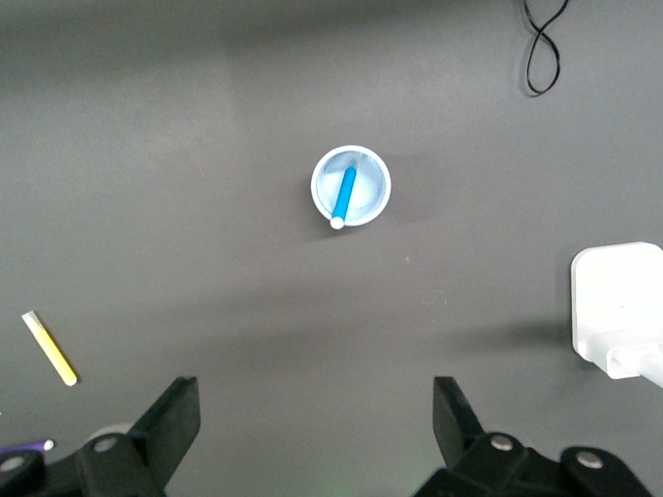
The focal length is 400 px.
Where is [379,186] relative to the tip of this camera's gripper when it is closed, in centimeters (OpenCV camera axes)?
(7.0, -14.3, 36.3)

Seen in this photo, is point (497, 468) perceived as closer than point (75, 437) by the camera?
Yes

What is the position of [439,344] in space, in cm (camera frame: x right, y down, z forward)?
(15.7, 14.1, 59.7)

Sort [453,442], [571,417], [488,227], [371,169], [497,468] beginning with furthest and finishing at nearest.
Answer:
[571,417]
[488,227]
[371,169]
[453,442]
[497,468]

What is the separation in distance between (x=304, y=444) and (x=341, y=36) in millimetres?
609

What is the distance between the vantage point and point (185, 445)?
138mm

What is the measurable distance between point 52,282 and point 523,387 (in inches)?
29.06

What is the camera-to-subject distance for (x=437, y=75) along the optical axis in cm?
51.5

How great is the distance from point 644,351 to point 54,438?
0.902 m

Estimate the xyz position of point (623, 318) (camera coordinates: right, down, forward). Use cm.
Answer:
(40.8, 9.7, 56.1)

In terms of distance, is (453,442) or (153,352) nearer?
(453,442)

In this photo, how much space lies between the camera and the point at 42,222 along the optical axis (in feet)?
1.930

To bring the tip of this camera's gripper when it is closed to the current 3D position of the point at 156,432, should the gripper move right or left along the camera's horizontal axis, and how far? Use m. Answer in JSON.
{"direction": "left", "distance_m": 0.042}

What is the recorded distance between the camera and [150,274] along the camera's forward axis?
59.7 centimetres

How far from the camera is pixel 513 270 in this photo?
56.7 centimetres

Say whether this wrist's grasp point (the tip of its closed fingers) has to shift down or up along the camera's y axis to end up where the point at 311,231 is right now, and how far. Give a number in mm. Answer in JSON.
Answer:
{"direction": "up", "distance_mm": 86}

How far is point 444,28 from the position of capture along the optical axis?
502 mm

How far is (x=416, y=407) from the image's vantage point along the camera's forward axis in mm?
623

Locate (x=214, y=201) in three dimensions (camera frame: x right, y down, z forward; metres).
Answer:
(-0.169, -0.069, 0.567)

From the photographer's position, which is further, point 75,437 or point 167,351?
point 75,437

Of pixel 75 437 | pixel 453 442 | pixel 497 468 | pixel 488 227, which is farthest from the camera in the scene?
pixel 75 437

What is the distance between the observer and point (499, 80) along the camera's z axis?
512 mm

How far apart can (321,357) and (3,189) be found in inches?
20.83

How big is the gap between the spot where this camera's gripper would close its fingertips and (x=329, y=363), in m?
0.464

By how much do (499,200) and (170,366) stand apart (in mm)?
552

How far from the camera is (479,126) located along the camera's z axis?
1.727 ft

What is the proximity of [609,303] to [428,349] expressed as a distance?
260 mm
